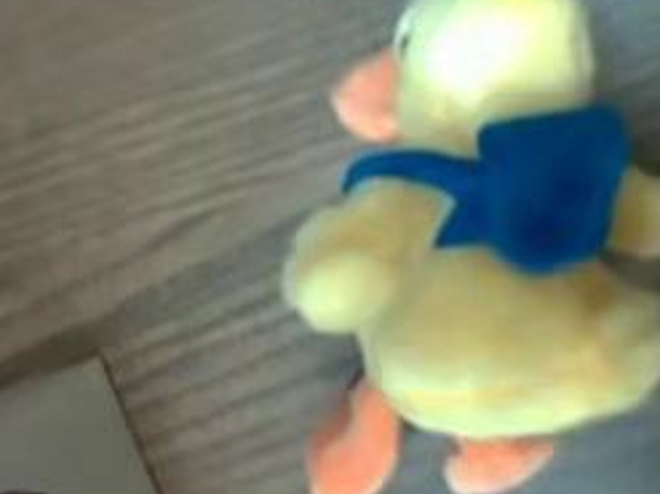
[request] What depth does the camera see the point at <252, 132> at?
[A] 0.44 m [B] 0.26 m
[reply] B
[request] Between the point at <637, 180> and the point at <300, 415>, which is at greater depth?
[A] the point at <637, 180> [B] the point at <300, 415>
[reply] B
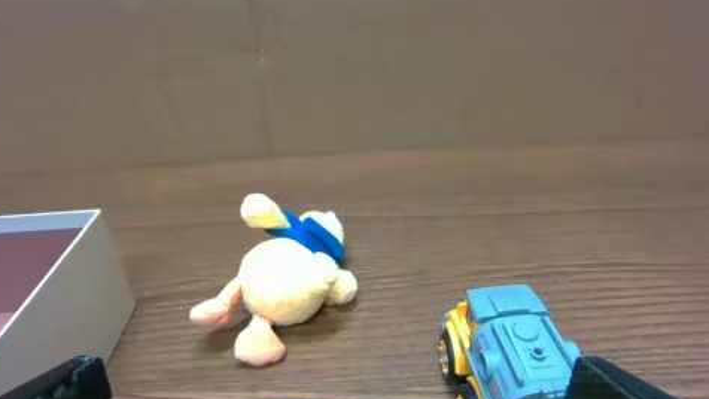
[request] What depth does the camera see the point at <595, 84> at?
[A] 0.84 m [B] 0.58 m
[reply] B
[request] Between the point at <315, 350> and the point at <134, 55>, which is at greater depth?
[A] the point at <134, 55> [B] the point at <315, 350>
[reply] A
